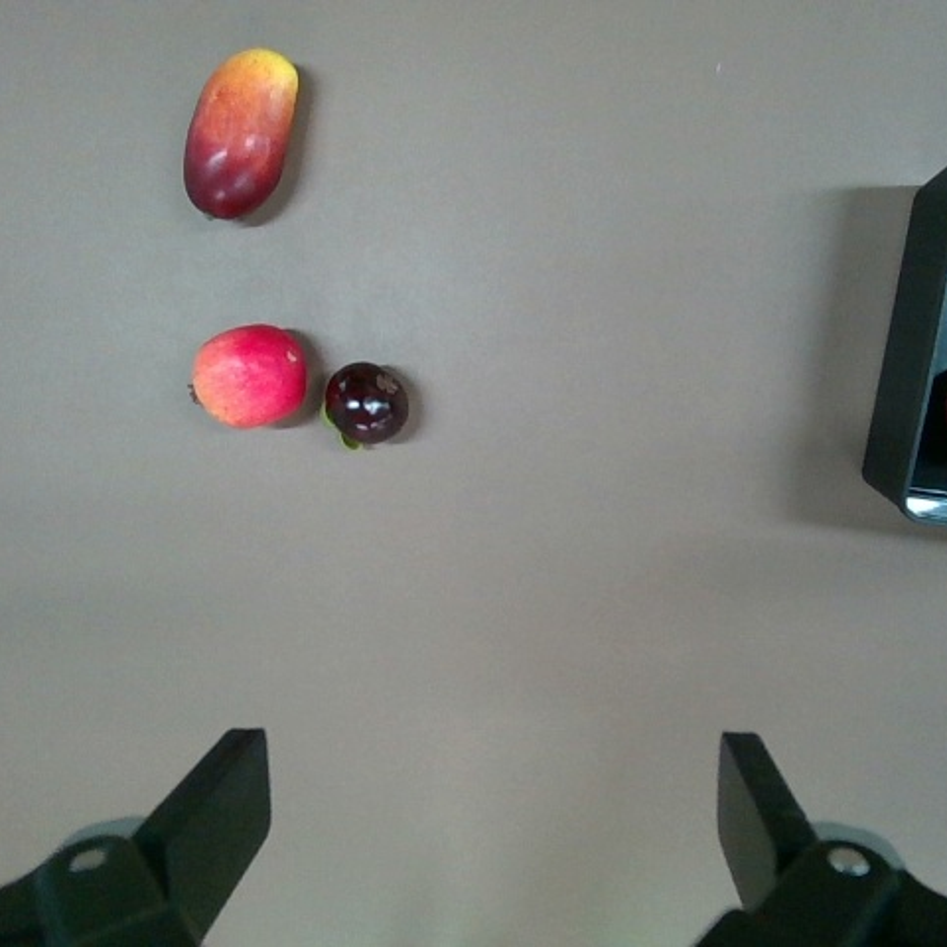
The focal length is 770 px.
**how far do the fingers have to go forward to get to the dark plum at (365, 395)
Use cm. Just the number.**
39.4

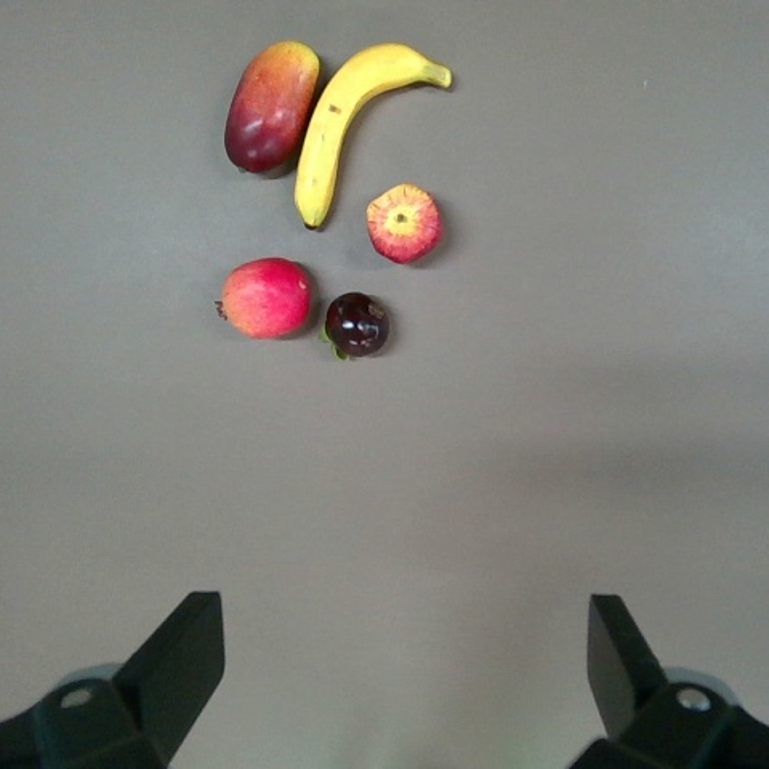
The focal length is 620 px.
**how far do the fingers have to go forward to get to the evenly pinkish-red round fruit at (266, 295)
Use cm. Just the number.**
40.1

